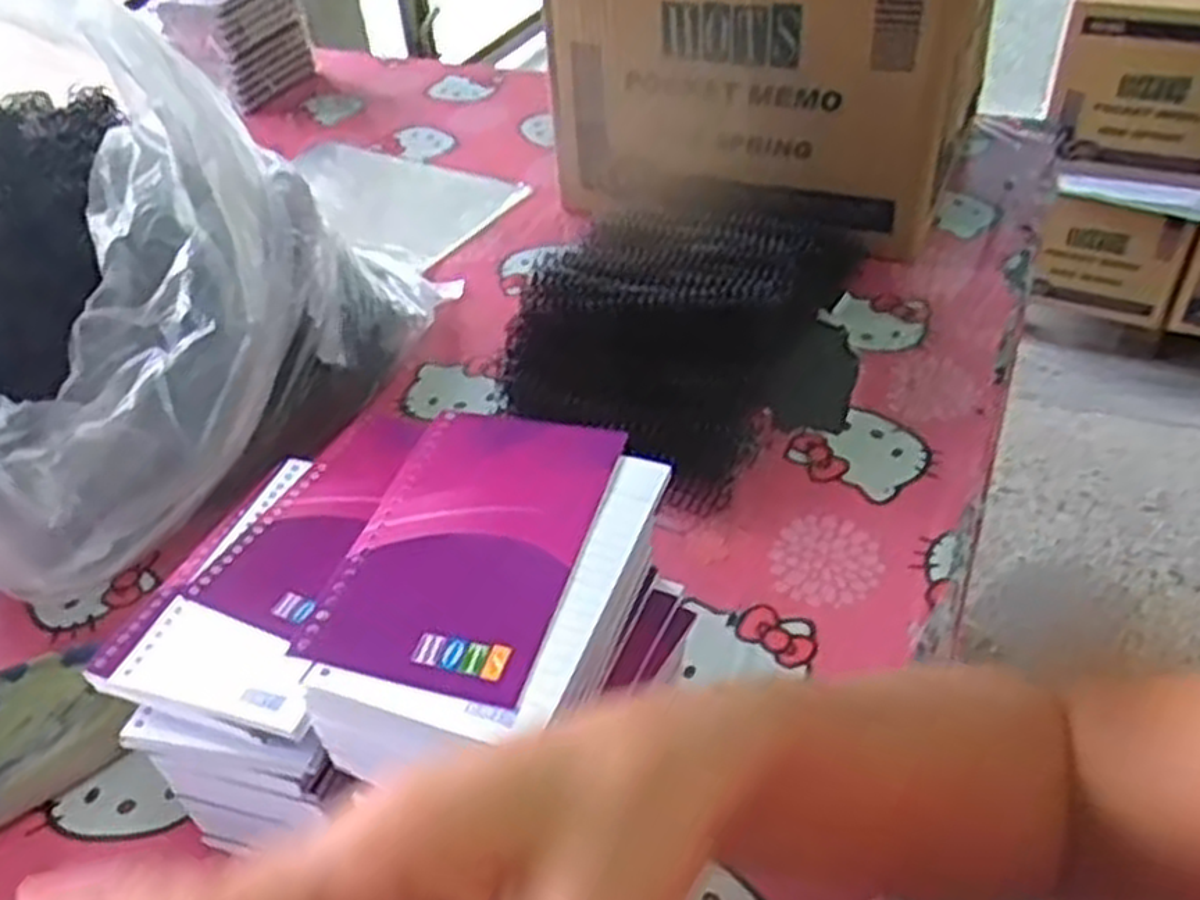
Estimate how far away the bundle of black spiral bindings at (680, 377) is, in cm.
70.3
